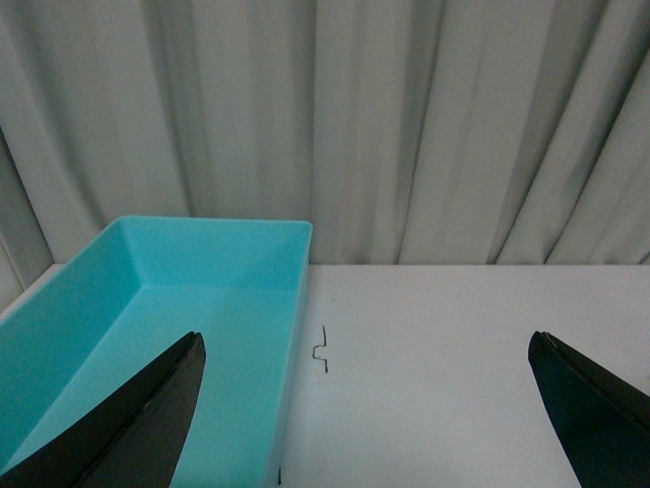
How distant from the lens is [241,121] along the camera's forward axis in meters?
0.473

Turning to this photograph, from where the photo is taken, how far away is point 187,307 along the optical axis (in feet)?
1.655

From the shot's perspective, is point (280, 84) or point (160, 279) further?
point (160, 279)

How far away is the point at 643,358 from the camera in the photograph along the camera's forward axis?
0.451 meters

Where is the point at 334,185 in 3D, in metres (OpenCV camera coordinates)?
(0.013, -0.082, 0.522)

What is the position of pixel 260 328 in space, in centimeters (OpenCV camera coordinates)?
(-7.5, 9.2, 47.3)

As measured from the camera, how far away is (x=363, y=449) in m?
0.354

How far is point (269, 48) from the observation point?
433 millimetres

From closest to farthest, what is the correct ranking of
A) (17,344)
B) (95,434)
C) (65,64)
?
(95,434), (17,344), (65,64)

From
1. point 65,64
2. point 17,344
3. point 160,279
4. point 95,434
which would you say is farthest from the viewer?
point 160,279

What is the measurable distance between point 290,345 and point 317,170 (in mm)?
249

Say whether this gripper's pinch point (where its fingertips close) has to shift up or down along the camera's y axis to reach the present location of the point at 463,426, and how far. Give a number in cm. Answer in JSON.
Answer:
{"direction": "down", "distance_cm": 14.3}

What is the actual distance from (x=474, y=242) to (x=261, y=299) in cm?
30.7

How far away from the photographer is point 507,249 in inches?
23.09

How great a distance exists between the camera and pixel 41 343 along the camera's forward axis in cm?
37.3

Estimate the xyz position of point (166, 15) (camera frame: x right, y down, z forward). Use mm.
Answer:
(-166, -245, 421)

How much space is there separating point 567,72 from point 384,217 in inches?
10.53

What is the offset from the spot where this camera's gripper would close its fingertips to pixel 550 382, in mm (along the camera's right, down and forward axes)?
(44, 9, -9)

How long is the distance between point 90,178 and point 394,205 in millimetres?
400

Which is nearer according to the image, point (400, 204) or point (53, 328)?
point (53, 328)

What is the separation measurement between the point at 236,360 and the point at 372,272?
23.5 centimetres

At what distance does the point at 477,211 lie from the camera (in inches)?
21.23

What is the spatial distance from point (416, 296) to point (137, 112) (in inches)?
15.98

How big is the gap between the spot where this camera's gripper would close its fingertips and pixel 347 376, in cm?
33.7

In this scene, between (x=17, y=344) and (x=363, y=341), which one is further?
(x=363, y=341)

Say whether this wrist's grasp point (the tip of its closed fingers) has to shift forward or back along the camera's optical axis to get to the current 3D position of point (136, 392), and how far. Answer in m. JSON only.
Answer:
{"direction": "back", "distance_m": 0.026}

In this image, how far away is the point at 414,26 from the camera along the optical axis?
16.97 inches
